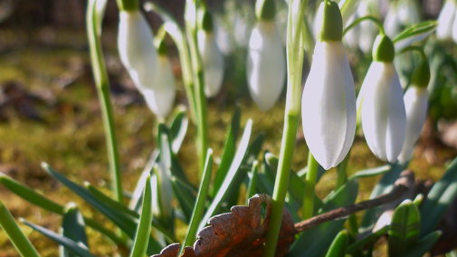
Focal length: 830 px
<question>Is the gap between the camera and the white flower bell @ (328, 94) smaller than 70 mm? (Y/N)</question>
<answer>N</answer>
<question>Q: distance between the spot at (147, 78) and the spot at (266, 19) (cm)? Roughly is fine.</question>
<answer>3 cm</answer>
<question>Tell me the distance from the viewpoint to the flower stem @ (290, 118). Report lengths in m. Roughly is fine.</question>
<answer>0.14 m</answer>
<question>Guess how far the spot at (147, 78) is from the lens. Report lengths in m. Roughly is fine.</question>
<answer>0.19 m</answer>
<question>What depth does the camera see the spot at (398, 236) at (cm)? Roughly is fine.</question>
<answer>16 cm</answer>
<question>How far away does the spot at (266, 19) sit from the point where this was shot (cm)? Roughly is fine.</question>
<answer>17 cm</answer>
